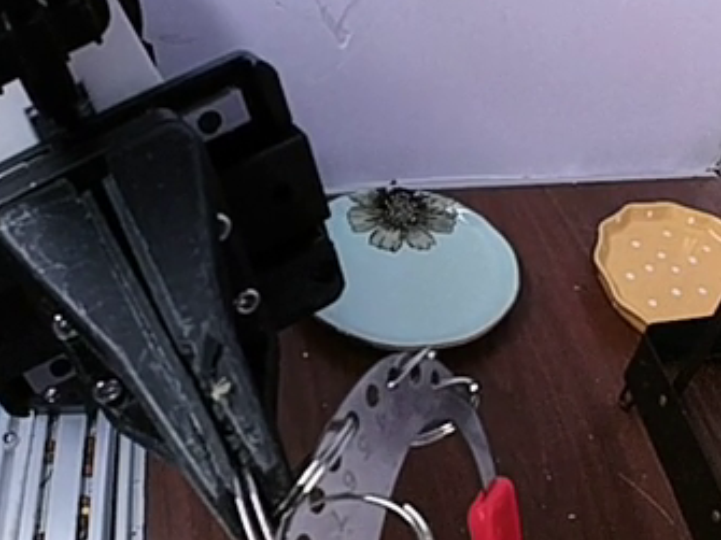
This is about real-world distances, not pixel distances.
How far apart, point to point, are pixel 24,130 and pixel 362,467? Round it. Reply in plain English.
Taking depth into account, pixel 24,130 and pixel 362,467 are 0.11 m apart.

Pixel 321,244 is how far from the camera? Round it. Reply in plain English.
Measured from the camera, pixel 321,244 is 0.19 m away.

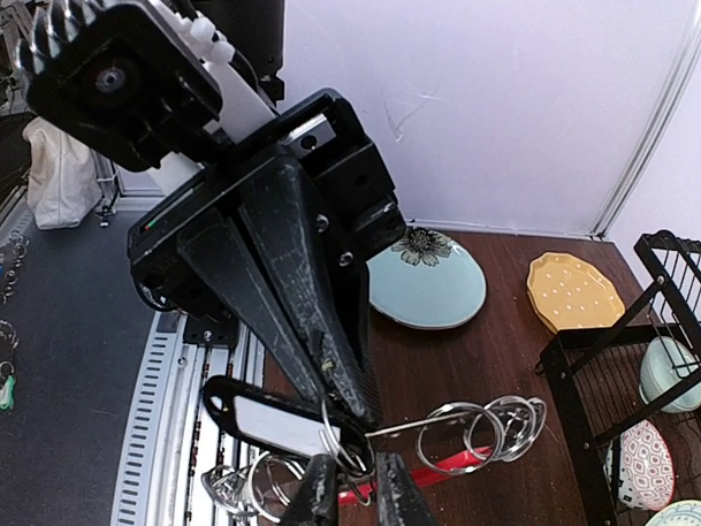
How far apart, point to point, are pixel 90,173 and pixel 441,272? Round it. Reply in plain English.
Taking depth into account, pixel 90,173 and pixel 441,272 are 0.61 m apart.

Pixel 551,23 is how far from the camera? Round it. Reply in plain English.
Measured from the camera, pixel 551,23 is 0.47 m away.

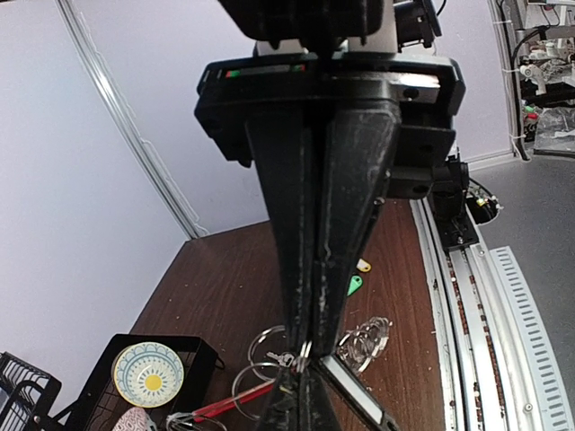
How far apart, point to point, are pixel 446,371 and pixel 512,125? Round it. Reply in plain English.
Taking depth into account, pixel 446,371 and pixel 512,125 are 0.61 m apart.

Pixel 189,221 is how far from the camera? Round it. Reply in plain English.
Measured from the camera, pixel 189,221 is 0.98 m away.

